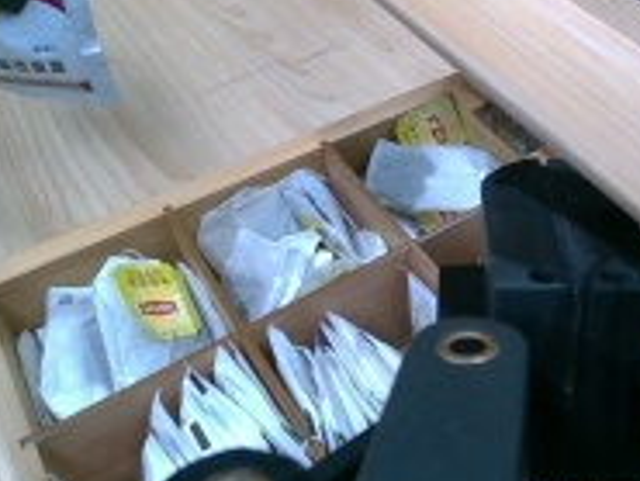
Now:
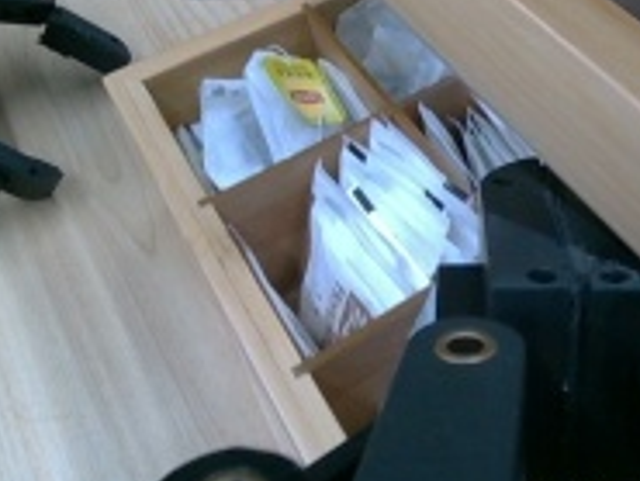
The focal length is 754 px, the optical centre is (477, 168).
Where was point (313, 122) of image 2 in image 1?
[162, 338]
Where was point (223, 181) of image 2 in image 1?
[58, 406]
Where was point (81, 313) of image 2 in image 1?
out of view
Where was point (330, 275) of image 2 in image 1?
out of view
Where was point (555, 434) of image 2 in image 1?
on the gripper
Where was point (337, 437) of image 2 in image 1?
out of view
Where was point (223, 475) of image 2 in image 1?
on the gripper
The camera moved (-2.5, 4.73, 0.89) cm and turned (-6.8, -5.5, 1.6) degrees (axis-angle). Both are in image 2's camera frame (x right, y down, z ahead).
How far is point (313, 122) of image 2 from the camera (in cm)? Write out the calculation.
In image 1: (162, 338)
Lens distortion: small
With the camera's turn undone = (162, 338) rotated by (6.8, 5.5, -1.6) degrees = (253, 249)
Disparity in y = 249 − 122 = 127 px
Pixels from centre = 249 − 168 = 81 px
Depth = (focal length × move down − pixels from centre × move ahead) / disparity = (754 × 4.73 − 81 × 0.89) / 127 = (3566.42 − 72.09) / 127 = 3494.33 / 127 = 27.5 cm
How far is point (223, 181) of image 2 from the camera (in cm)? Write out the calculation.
In image 1: (58, 406)
Lens distortion: small
With the camera's turn undone = (58, 406) rotated by (6.8, 5.5, -1.6) degrees = (164, 312)
Disparity in y = 312 − 181 = 131 px
Pixels from centre = 312 − 168 = 144 px
Depth = (focal length × move down − pixels from centre × move ahead) / disparity = (754 × 4.73 − 144 × 0.89) / 131 = (3566.42 − 128.16) / 131 = 3438.26 / 131 = 26.2 cm
